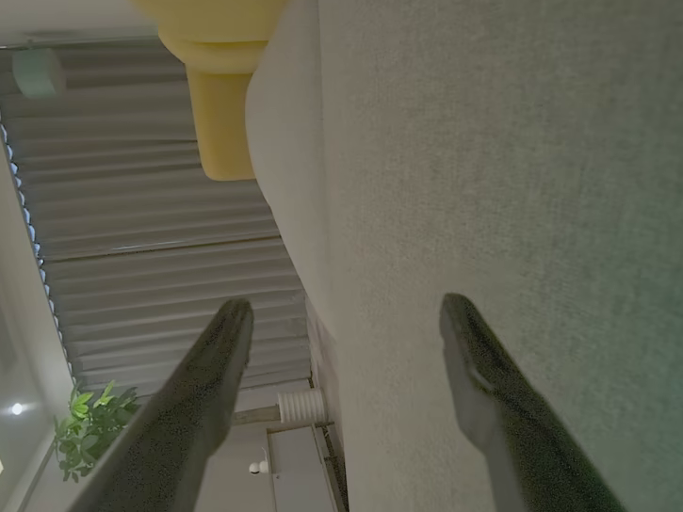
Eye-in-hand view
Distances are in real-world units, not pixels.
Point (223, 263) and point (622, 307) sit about 394.7 centimetres from each other.
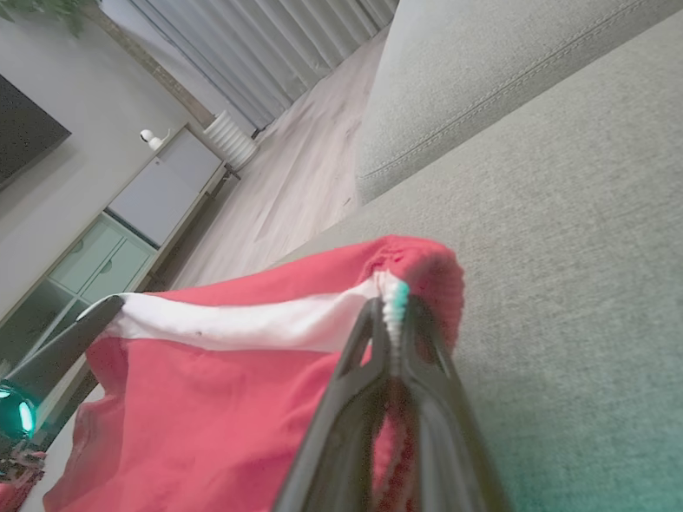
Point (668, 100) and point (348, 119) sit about 210.3 centimetres from each other.
